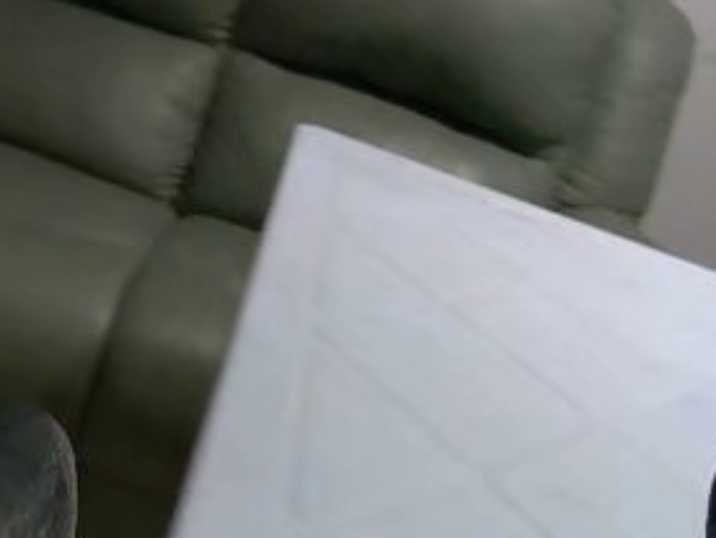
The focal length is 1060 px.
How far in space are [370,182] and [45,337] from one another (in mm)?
406

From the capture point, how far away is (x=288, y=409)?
1.164 feet

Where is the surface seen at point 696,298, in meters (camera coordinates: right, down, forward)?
(0.231, 0.021, 0.723)

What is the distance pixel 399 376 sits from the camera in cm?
41.8

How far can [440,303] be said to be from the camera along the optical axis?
1.718 feet

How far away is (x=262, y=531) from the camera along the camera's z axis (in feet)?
0.930

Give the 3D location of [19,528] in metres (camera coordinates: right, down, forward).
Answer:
(-0.027, 0.021, 0.082)

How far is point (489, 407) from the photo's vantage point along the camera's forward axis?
1.393ft

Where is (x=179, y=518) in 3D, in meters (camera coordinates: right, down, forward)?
(-0.048, 0.067, 0.277)

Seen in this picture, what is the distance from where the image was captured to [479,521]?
336 millimetres

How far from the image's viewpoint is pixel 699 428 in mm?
497

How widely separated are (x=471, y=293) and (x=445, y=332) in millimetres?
74

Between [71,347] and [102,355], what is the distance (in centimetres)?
2.9

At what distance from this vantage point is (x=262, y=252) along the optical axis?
49.5 centimetres

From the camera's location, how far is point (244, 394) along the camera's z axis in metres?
0.353
